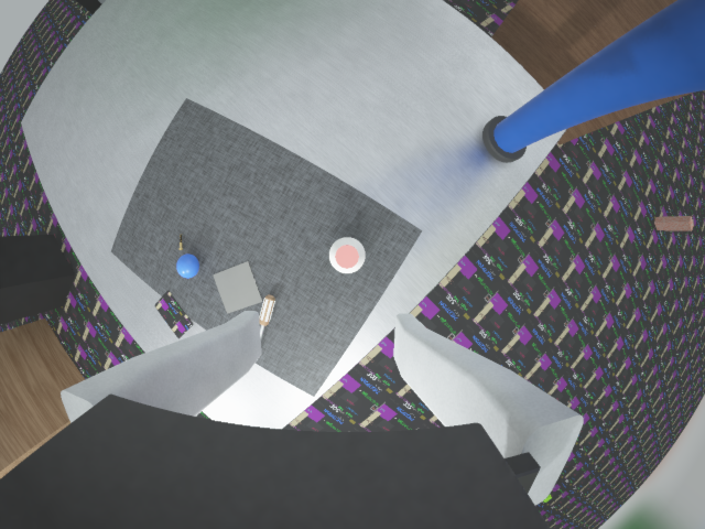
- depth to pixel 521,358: 1209 mm
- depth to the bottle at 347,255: 365 mm
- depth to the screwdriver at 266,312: 470 mm
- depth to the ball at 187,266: 441 mm
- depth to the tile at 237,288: 482 mm
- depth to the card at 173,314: 488 mm
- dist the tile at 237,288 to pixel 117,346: 1377 mm
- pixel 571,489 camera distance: 1336 mm
